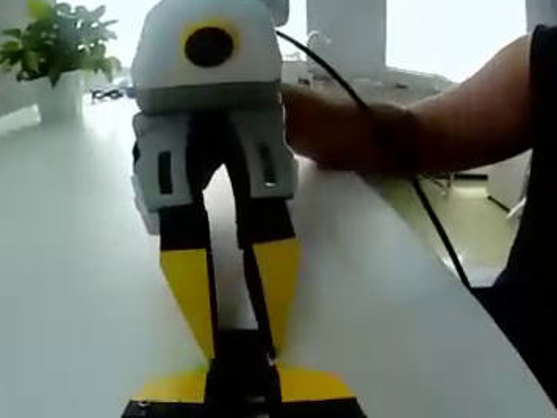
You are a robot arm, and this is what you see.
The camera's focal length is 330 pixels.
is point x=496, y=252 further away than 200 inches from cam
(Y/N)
N
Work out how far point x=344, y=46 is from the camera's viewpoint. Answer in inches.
84.2 inches
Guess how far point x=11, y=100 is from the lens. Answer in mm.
1750 millimetres
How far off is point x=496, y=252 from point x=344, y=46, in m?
1.717 metres
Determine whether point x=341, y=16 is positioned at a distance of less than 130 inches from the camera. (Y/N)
Y
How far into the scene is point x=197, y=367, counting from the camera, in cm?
13.4 centimetres
